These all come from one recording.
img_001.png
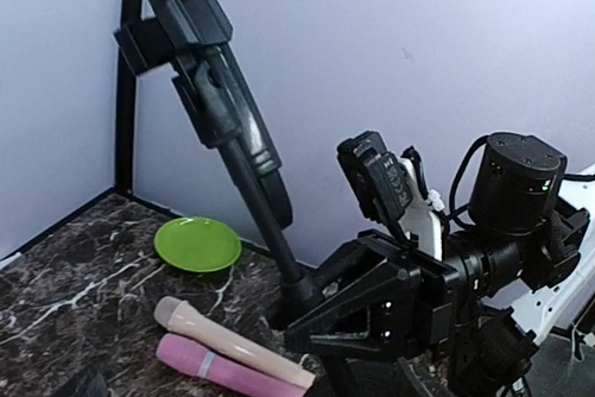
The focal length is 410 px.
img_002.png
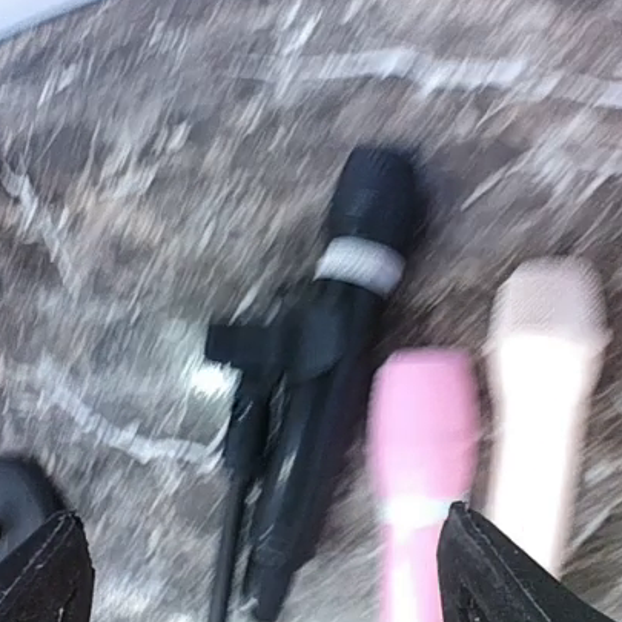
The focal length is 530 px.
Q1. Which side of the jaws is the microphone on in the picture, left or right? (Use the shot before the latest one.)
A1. Left.

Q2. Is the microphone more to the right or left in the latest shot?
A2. Right.

